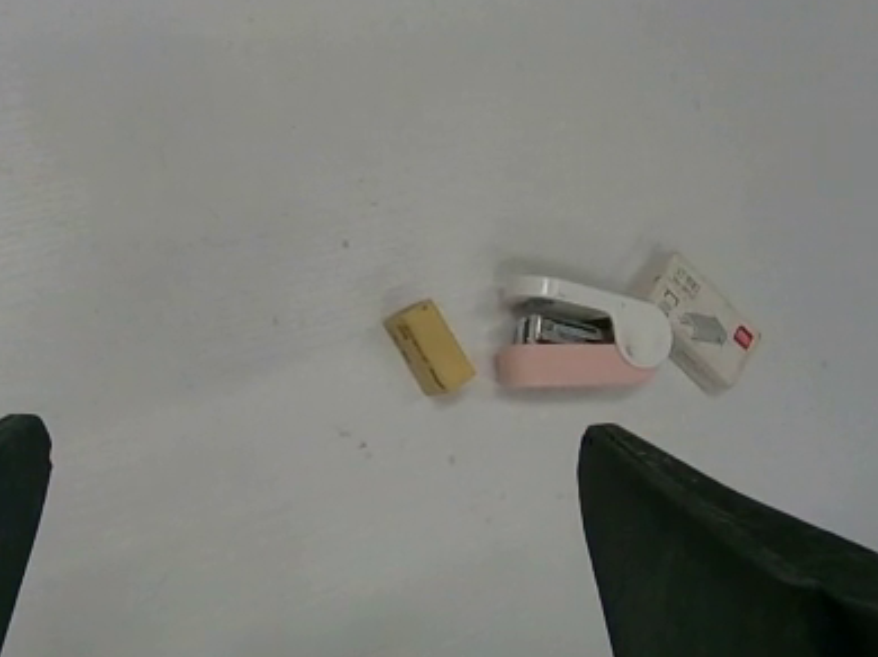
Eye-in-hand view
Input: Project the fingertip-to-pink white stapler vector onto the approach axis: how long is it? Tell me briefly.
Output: 12.8 centimetres ahead.
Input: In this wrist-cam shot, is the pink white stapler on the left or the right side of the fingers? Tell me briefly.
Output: Right.
